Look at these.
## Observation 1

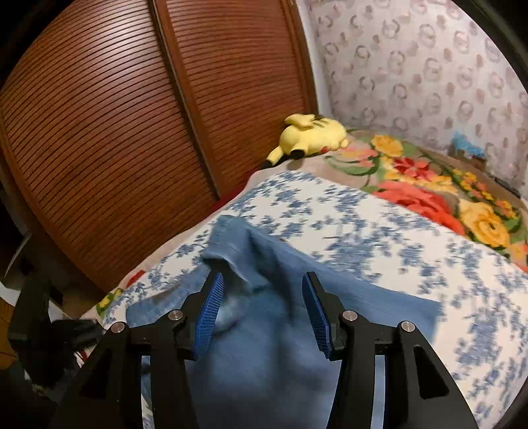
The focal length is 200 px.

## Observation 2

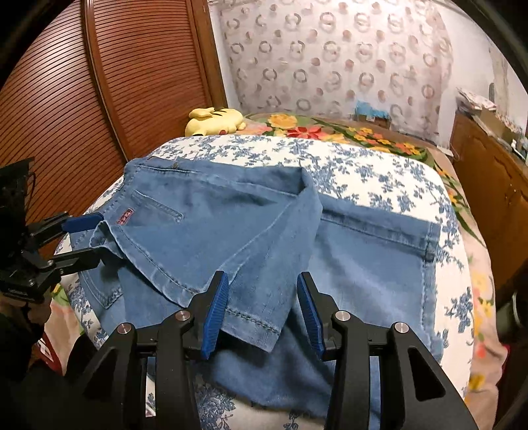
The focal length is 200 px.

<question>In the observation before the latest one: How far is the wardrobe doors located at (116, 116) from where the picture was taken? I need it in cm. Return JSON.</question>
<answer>{"answer_cm": 47.1}</answer>
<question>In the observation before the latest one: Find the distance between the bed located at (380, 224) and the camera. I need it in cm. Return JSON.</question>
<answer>{"answer_cm": 25.7}</answer>
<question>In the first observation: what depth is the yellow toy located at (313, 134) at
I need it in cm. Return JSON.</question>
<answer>{"answer_cm": 85.9}</answer>
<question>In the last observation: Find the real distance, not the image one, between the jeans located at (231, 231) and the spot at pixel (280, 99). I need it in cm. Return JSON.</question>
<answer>{"answer_cm": 210.6}</answer>
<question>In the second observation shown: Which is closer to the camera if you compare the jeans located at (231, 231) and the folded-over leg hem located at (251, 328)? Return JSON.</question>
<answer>{"answer": "folded-over leg hem"}</answer>
